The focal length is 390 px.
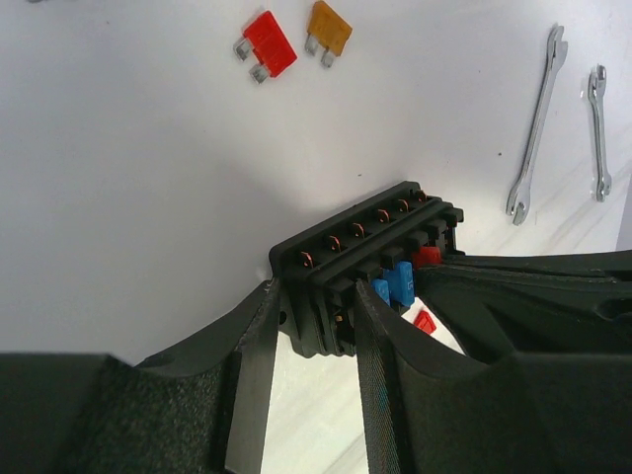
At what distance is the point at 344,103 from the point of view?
6.59 inches

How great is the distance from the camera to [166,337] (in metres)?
0.132

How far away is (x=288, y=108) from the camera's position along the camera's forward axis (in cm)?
14.9

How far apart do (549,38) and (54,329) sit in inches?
14.26

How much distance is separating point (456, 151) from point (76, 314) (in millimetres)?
211

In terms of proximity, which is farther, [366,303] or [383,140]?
[383,140]

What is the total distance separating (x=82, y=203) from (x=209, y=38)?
6.5 cm

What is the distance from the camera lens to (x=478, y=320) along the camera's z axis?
143 millimetres

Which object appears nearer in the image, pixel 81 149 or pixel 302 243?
pixel 81 149

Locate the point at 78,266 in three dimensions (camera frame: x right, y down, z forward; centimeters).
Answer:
(-6.9, 0.8, 11.1)

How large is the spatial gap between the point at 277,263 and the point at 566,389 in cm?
12.3

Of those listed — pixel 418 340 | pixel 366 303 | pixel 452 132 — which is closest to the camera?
pixel 418 340

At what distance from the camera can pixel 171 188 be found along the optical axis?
124 mm

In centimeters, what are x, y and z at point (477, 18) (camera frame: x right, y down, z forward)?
(9.5, -12.9, 22.5)

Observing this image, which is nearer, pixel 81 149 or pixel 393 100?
pixel 81 149

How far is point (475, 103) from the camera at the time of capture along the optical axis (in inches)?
9.39

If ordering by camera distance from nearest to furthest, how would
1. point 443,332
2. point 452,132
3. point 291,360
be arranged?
point 291,360, point 452,132, point 443,332

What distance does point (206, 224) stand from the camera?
0.135m

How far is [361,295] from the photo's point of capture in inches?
4.98

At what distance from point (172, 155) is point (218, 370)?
3.10 inches

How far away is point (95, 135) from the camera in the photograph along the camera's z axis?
107mm

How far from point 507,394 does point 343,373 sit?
0.560 feet

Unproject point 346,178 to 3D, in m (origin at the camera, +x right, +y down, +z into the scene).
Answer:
(0.014, -0.028, 0.176)
